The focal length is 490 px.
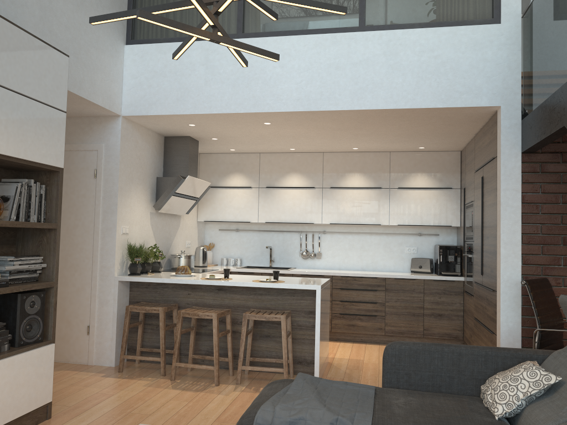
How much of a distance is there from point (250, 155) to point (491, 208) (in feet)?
10.9

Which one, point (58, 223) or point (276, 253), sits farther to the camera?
point (276, 253)

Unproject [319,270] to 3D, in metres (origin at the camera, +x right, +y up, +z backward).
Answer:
(0.46, -0.75, -6.27)

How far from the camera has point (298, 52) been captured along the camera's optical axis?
14.6 ft

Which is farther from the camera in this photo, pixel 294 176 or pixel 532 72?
pixel 294 176

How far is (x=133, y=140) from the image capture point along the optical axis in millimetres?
4994

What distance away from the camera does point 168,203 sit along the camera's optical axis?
18.0ft

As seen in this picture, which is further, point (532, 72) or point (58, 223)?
point (532, 72)

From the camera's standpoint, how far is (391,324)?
592cm

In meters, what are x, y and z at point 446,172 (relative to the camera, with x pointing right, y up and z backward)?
(2.03, 0.50, -6.14)

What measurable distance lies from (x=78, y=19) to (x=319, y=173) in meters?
3.41

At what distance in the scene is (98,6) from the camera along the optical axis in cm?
436

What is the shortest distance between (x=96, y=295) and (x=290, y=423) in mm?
3020

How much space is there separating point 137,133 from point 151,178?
553mm

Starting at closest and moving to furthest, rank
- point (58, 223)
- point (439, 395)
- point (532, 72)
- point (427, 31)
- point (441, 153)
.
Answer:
point (439, 395), point (58, 223), point (532, 72), point (427, 31), point (441, 153)

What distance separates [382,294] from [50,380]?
3.84 m

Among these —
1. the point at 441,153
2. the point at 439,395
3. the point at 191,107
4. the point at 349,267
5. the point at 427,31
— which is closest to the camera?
the point at 439,395

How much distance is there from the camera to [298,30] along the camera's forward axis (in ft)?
14.7

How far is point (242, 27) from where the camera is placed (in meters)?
4.60

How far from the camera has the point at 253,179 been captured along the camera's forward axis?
6.63 meters

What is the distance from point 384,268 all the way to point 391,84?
2.96 m

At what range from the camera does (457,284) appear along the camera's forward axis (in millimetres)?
5790

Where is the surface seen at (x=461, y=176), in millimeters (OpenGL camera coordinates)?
(2203, 442, -6078)
